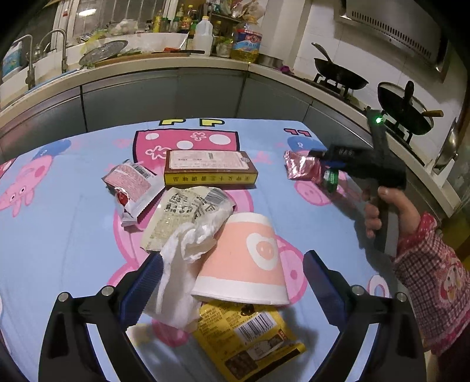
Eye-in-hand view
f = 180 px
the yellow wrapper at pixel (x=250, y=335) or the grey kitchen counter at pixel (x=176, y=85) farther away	grey kitchen counter
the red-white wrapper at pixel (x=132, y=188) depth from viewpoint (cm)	19.1
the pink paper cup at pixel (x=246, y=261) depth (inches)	5.6
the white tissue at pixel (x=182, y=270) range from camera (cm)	12.9
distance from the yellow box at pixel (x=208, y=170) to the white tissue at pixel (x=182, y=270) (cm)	13.2
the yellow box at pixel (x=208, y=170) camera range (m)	0.224
